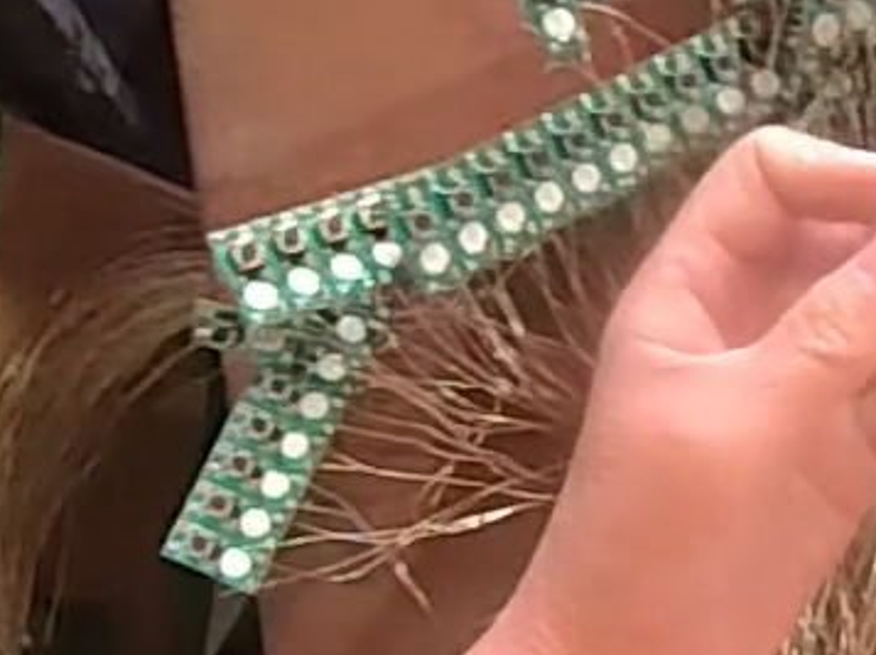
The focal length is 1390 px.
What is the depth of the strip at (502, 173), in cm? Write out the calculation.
Edges: (231, 307), (773, 83)
Physical size ≈ 12.2 cm
Apparent size = √((773 - 231)² + (307 - 83)²) = 586 px
Depth = focal length × physical size / apparent size = 1390 × 12.2 / 586 = 28.9 cm
